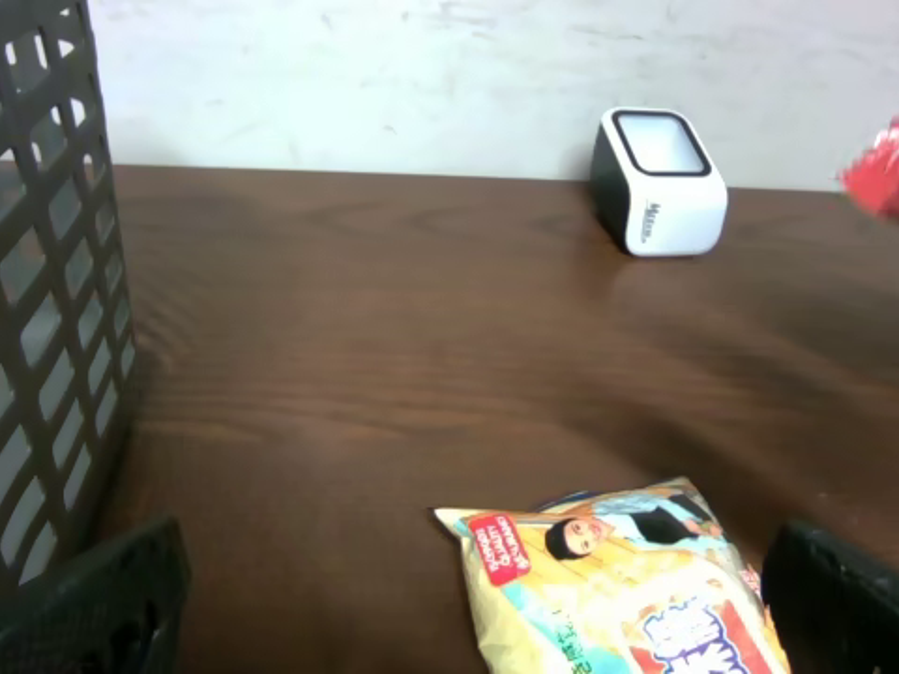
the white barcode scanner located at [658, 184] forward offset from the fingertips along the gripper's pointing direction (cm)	41
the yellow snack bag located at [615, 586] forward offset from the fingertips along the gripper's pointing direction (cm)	11
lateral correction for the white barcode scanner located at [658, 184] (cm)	15 to the right
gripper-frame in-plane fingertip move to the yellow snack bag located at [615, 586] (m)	0.06 to the right and 0.13 down
